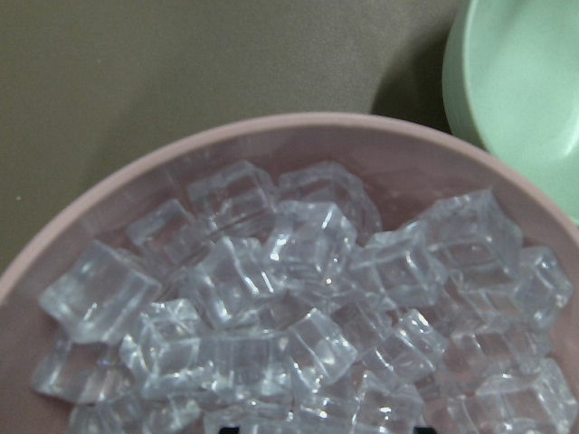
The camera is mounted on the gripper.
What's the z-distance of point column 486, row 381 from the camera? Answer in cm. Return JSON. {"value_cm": 13.1}
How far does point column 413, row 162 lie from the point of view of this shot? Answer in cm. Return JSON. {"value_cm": 12.3}
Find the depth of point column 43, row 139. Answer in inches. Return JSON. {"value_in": 7.5}
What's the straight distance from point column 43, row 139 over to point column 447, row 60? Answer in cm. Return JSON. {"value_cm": 18.2}
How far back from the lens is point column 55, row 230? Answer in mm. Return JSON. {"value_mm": 104}
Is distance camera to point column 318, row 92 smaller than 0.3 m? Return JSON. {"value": true}
